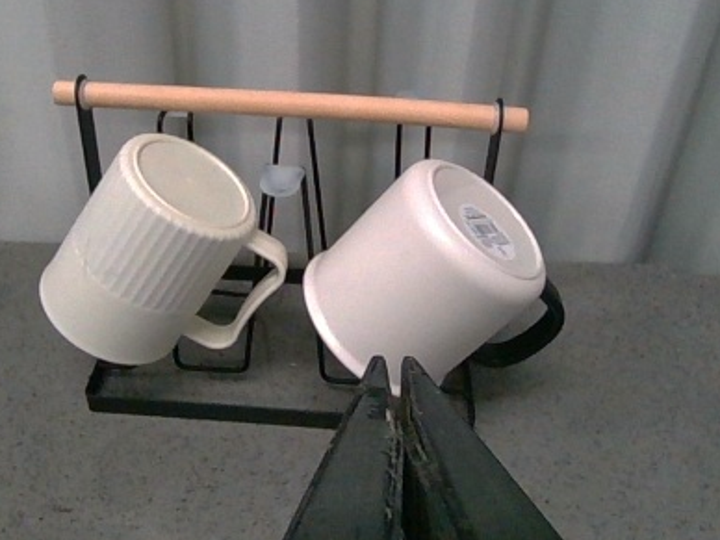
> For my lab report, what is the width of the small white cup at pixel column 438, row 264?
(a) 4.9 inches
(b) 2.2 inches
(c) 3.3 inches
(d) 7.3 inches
c
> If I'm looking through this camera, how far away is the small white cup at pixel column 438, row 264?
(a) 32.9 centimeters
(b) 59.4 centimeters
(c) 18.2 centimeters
a
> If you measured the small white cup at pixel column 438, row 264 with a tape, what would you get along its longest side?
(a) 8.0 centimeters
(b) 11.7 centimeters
b
